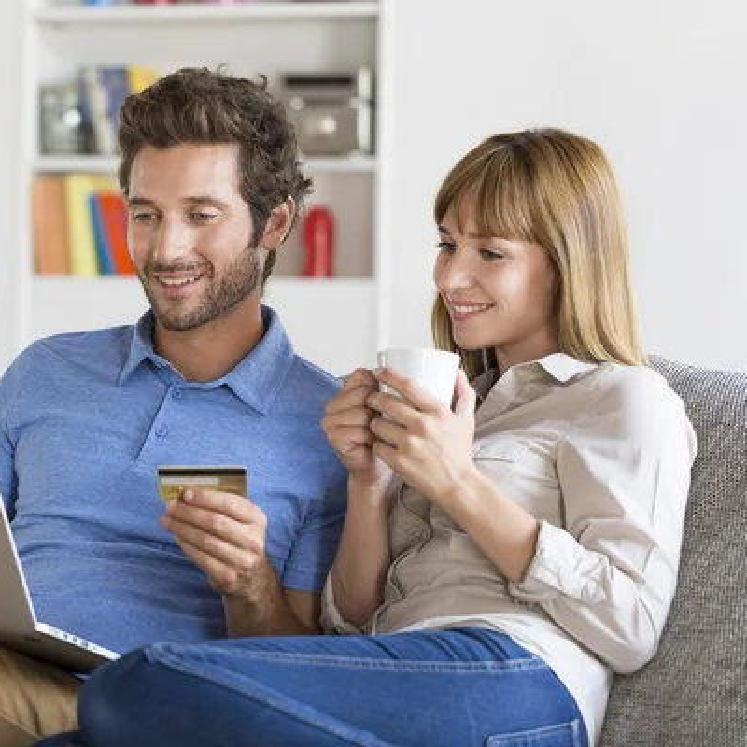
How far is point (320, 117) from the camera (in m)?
4.39
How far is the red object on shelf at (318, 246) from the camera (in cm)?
447.7
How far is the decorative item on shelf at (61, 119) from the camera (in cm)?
453.9
